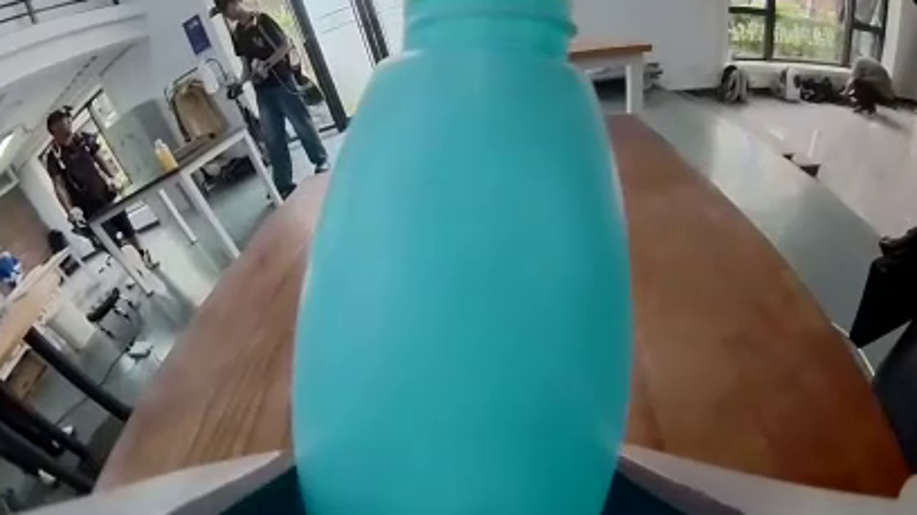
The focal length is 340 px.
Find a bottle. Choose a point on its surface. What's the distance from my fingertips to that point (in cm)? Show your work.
Where the fingertips would meet: at (471, 440), depth ~ 11.0 cm
Bottle: at (466, 320), depth ~ 4.7 cm
Ahead = object depth - fingertip depth = 4.7 - 11.0 = -6.3 cm
Right of the fingertips ~ -0.5 cm
Down from the fingertips ~ -4.8 cm
Straight-line distance = sqrt(ahead**2 + right**2 + down**2) = sqrt((-6.3)**2 + (-0.5)**2 + (-4.8)**2) = 7.9 cm
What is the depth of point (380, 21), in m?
3.222
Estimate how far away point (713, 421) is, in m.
0.148
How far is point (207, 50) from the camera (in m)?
3.045
